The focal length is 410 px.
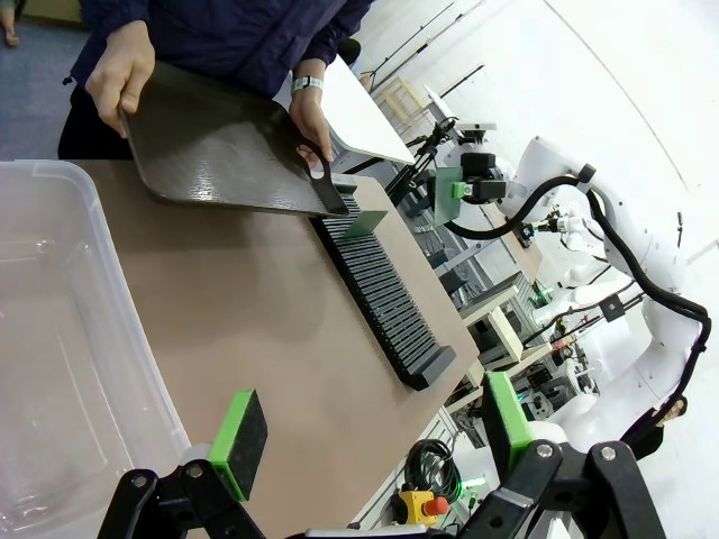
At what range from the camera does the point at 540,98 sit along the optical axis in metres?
2.981

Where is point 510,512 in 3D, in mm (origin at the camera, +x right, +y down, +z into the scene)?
(33, 51, 74)

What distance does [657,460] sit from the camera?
251.2cm

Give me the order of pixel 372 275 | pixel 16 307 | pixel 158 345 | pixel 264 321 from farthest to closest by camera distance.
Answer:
pixel 372 275 > pixel 264 321 > pixel 158 345 > pixel 16 307

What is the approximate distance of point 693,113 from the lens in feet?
7.721

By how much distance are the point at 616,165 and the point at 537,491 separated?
3545mm

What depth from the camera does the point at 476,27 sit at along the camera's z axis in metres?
3.078

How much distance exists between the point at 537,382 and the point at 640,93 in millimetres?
2504

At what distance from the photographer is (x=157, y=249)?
486 millimetres

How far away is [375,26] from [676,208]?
321.9 centimetres

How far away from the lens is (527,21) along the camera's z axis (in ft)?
9.379

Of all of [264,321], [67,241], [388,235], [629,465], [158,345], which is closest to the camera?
[629,465]

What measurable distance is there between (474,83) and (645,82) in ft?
5.042

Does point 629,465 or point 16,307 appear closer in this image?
point 629,465

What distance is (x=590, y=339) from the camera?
8.967ft

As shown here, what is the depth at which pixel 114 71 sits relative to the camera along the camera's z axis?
368 millimetres

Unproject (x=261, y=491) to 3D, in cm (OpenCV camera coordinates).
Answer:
(-11.4, 25.0, 41.8)

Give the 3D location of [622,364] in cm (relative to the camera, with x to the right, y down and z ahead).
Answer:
(217.4, 73.3, 281.7)

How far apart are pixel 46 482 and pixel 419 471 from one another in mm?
721

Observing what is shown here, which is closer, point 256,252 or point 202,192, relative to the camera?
point 202,192

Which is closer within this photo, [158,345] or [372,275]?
[158,345]

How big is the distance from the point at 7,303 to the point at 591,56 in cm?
380.9

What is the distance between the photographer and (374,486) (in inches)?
21.66
